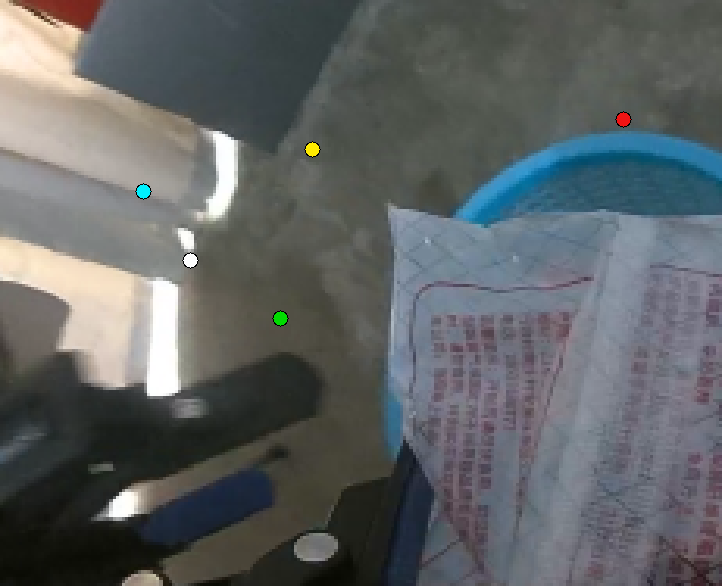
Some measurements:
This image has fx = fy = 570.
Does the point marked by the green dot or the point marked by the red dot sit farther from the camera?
Checking the point marked by the green dot against the point marked by the red dot, the farther from the camera turns out to be the point marked by the green dot.
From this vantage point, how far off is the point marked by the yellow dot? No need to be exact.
In this image, the depth of the point marked by the yellow dot is roughly 885 millimetres.
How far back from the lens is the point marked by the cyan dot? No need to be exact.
In this image, the depth of the point marked by the cyan dot is roughly 1065 millimetres.
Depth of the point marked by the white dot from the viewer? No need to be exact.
In camera coordinates, the point marked by the white dot has a depth of 1143 millimetres.
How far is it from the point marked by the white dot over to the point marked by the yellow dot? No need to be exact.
The vector from the point marked by the white dot to the point marked by the yellow dot has a length of 406 millimetres.
